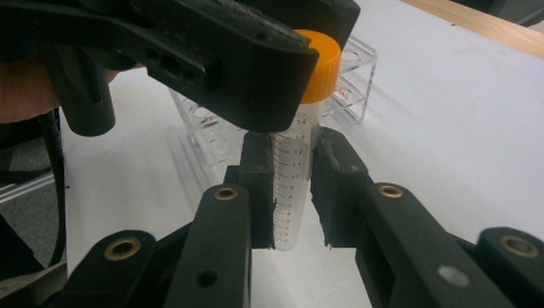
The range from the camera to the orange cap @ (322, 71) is 2.8 inches.
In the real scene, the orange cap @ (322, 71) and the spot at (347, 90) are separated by 7.0 inches, point to point.
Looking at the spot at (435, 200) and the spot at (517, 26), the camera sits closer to the spot at (435, 200).
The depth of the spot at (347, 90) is 9.4 inches.
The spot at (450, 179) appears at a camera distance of 8.6 inches.
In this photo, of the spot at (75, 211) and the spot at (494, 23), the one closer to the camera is the spot at (75, 211).
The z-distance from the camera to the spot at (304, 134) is 3.4 inches.
